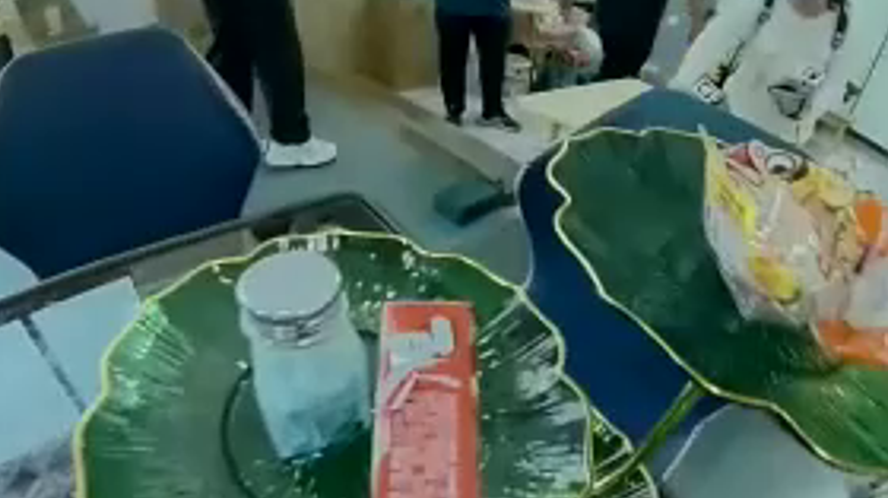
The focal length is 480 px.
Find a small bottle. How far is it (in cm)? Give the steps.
Location: (315, 385)
Edges: (251, 365), (358, 338)
Size in pixels = √((358 - 251)² + (365 - 338)²) = 110 px
True size ≈ 3.7 cm
Distance from the camera = focal length × true size / size in pixels = 480 × 3.7 / 110 = 16.1 cm
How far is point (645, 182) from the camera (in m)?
0.169
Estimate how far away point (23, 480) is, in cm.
30.5
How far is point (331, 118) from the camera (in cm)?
251.0
